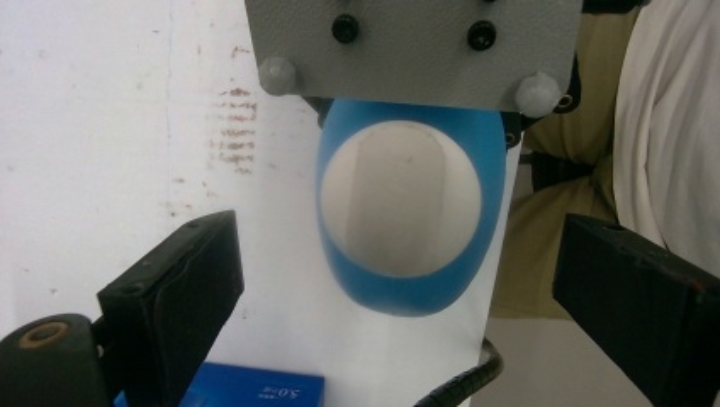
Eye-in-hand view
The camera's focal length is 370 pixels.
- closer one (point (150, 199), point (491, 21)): point (491, 21)
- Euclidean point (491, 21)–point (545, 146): 42 cm
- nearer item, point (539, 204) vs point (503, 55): point (503, 55)
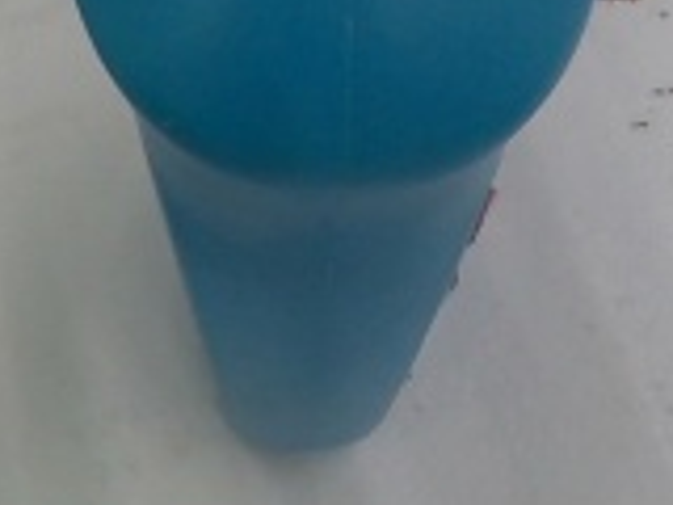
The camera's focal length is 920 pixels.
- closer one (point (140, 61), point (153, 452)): point (140, 61)
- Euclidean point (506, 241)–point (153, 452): 10 cm
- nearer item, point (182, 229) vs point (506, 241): point (182, 229)
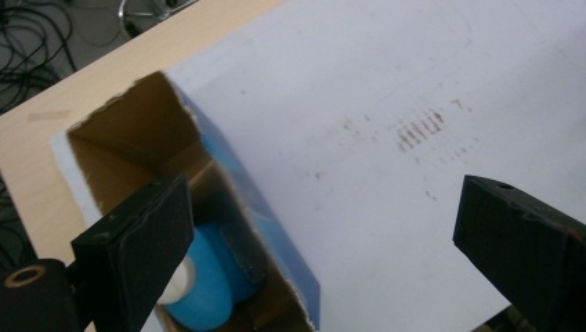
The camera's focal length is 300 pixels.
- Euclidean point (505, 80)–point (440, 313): 32 cm
